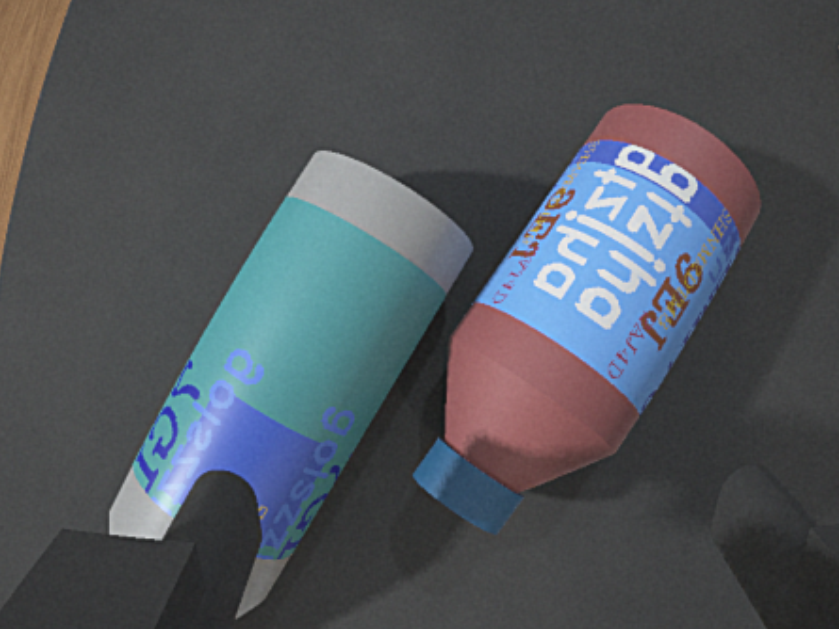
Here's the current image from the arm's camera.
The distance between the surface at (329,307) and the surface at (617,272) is 3 inches.
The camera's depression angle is 84°.
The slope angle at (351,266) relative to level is 3°.
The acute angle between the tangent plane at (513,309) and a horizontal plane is 49°.
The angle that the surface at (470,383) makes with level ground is 61°.
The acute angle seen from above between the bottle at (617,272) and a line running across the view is 55°.
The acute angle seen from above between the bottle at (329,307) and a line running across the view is 59°.
